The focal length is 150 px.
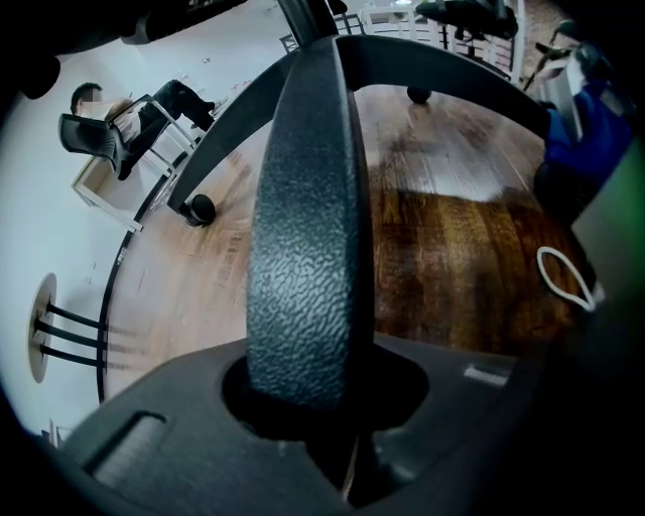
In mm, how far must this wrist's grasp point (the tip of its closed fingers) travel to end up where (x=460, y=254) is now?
136

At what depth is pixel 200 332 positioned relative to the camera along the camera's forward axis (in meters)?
0.169

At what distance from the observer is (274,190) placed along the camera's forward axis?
6.6cm

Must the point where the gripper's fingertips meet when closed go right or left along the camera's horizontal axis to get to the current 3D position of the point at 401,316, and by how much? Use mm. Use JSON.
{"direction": "right", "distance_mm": 61}

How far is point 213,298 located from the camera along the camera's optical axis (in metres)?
0.185

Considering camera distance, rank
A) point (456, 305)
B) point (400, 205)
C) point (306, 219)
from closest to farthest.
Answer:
1. point (306, 219)
2. point (456, 305)
3. point (400, 205)

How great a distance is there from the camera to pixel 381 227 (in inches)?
6.03

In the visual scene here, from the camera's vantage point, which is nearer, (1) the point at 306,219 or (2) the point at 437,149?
(1) the point at 306,219

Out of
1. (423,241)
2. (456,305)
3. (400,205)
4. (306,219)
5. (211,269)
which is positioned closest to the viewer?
(306,219)

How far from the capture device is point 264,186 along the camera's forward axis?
6.7cm

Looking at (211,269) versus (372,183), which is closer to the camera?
(372,183)

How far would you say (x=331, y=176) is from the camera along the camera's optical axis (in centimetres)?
6.1

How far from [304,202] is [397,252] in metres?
0.112

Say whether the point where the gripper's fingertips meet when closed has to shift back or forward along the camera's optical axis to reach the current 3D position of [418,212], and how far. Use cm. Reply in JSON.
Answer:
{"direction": "forward", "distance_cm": 3.6}

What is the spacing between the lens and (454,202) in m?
0.136

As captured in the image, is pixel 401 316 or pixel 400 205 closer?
pixel 401 316

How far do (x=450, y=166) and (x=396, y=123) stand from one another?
0.536ft

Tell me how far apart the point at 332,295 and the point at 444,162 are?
249 mm

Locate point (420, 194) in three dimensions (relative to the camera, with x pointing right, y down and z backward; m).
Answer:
(0.119, -0.070, -0.154)

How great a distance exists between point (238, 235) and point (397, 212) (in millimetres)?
225

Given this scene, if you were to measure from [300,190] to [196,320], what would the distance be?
0.248 meters

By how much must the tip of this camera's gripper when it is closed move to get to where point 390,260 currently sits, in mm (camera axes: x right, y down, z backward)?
(59, -47, -26)

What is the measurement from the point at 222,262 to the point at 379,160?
28.1cm

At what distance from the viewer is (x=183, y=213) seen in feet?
0.761

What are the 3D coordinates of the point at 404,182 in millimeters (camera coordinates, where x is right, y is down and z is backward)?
(107, -89, -167)

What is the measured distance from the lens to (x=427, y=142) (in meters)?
0.186

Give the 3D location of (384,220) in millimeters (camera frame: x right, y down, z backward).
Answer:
(70, -36, -155)
